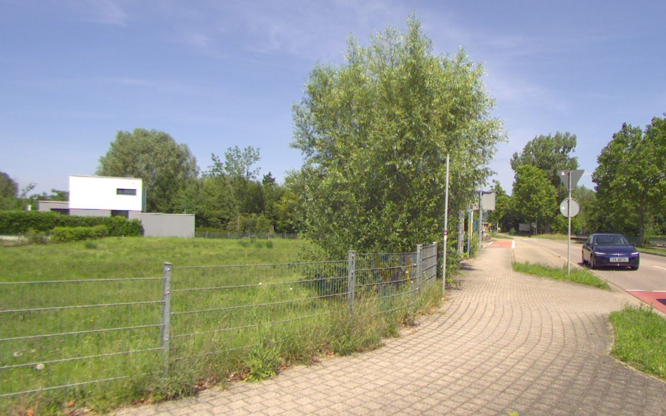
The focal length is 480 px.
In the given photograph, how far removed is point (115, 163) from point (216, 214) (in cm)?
1684

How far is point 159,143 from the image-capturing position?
80.7 meters

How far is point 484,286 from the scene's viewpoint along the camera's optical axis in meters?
11.4

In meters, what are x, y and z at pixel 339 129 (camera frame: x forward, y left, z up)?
(13.31, -0.22, 2.08)

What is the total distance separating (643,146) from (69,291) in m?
49.6

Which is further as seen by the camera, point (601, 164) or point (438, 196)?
point (601, 164)

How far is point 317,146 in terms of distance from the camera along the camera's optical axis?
559 inches

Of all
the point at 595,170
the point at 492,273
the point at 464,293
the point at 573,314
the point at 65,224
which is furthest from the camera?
the point at 65,224

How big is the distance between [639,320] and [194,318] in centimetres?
819

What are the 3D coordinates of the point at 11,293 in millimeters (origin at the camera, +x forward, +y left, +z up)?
(15481, 9804, -2554)

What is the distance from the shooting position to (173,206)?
7597cm

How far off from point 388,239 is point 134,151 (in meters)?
75.4

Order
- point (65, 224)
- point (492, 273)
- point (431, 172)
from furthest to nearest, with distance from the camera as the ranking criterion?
point (65, 224)
point (492, 273)
point (431, 172)

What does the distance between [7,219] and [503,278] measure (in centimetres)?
5356

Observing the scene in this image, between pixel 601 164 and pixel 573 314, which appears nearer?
pixel 573 314

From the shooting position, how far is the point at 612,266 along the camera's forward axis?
19794mm

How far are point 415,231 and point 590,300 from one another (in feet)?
13.9

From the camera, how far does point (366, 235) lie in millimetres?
11397

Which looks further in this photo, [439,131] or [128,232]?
[128,232]

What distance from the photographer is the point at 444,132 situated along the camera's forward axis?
1147cm

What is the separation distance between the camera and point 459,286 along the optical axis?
1123 centimetres

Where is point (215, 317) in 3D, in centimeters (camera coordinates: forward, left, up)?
(1005, 242, -218)

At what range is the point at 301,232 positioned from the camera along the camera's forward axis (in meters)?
12.1
